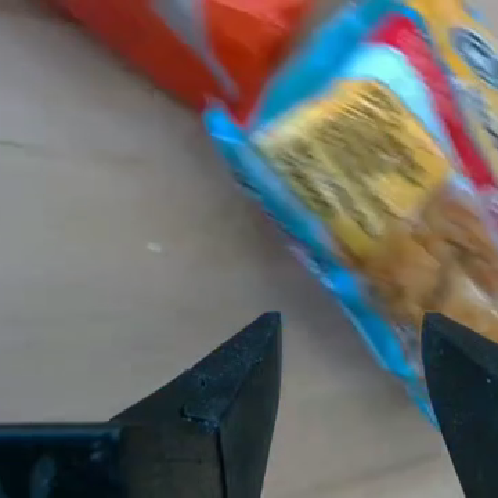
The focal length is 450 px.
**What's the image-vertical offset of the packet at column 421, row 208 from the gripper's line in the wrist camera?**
Up: 0.029 m

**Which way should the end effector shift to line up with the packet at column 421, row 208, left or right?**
Right

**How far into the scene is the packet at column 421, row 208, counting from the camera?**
Around 0.107 m

